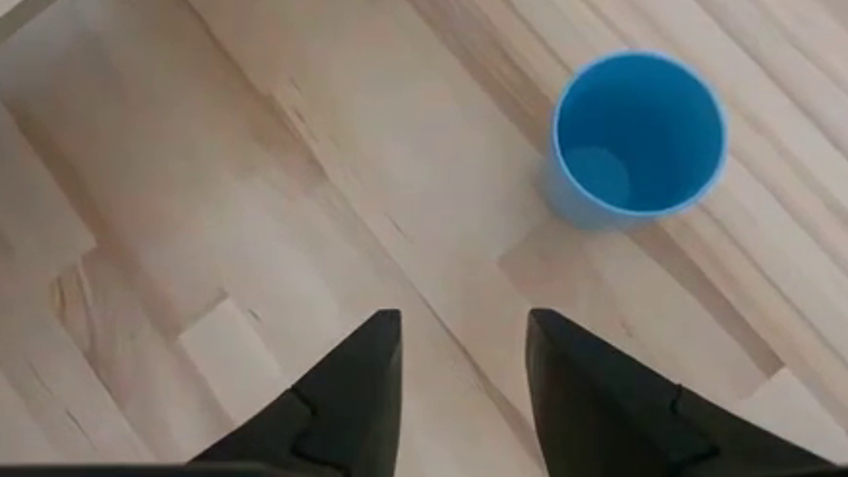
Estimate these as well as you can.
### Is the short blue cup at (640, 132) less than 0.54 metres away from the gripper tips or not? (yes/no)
yes

